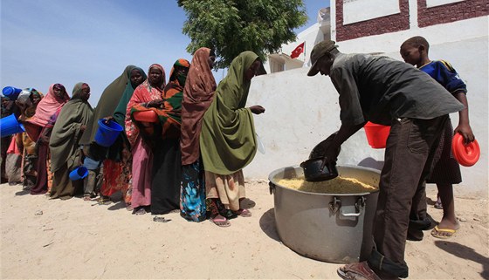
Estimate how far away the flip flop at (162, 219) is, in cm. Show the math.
Endpoints: (152, 218), (171, 220)
Physical size ≈ 21.5 cm
Apparent size = sqrt((171 - 152)^2 + (220 - 218)^2) = 19 px
Focal length ≈ 260 px
Depth = focal length * physical size / apparent size = 260 * 21.5 / 19 = 294.2 cm
